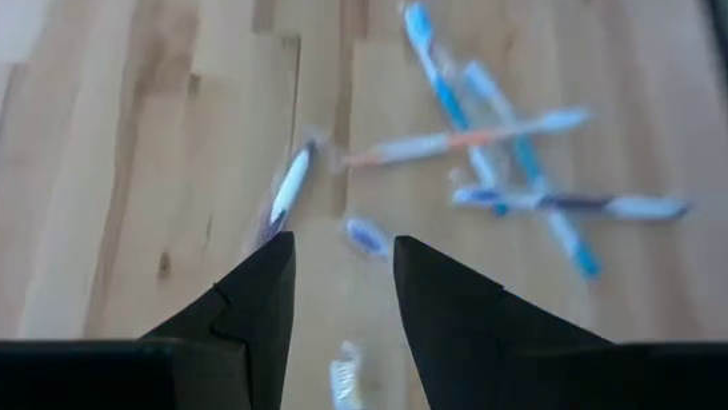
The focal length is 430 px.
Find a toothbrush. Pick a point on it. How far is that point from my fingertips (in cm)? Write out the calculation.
Where the fingertips would meet: at (346, 251), depth ≈ 11.0 cm
Toothbrush: at (426, 146), depth ≈ 33.4 cm
Ahead = object depth - fingertip depth = 33.4 - 11.0 = 22.4 cm
Right of the fingertips ≈ 8.2 cm
Down from the fingertips ≈ -4.2 cm
Distance = √(ahead² + right² + down²) = √(22.4² + 8.2² + (-4.2)²) = 24.2 cm
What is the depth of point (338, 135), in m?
0.341
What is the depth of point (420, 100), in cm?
35.2
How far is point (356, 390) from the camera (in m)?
0.280
